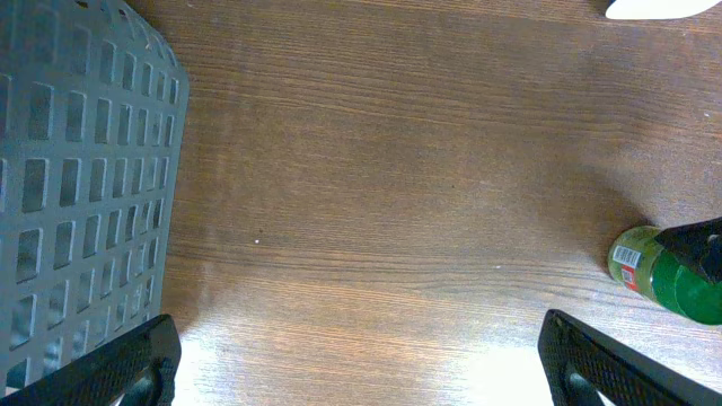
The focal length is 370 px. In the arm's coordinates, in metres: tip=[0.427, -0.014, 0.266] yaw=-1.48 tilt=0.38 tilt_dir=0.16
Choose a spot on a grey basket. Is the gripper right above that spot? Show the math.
Grey basket: at (94, 78)
Going straight down, the gripper lands at: (368, 216)
Offset right in the image ≈ -0.162 m
Offset up in the image ≈ 0.096 m
Image right, in the arm's axes = (cos(yaw), sin(yaw)) = (cos(-1.48), sin(-1.48)) = (0.091, -0.996)
Image up, in the arm's axes = (-sin(yaw), cos(yaw)) = (0.996, 0.091)
Move = offset right × image right + offset up × image up = -0.162 × (0.091, -0.996) + 0.096 × (0.996, 0.091) = (0.081, 0.170) m
New position = tip + move = (0.427, -0.014) + (0.081, 0.170) = (0.508, 0.156) m
Distance to move = √(0.081² + 0.170²) = 0.188 m
Lined up (within 0.02 m)? 0.188 ≥ 0.02, so no
